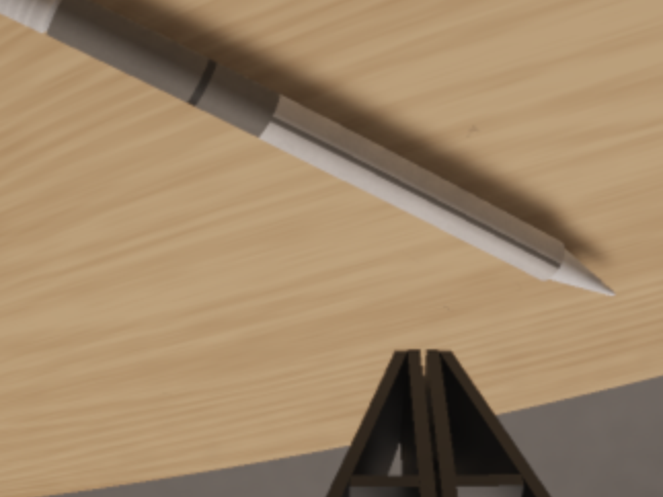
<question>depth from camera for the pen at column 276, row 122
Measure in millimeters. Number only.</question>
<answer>158</answer>
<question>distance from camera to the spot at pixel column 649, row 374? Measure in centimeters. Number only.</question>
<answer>21.5</answer>
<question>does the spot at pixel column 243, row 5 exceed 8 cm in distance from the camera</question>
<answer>Yes</answer>
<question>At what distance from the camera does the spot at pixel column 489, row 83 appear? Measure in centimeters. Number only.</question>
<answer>15.9</answer>
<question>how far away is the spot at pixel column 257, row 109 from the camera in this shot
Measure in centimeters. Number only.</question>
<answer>15.7</answer>
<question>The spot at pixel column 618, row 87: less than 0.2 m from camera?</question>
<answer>Yes</answer>
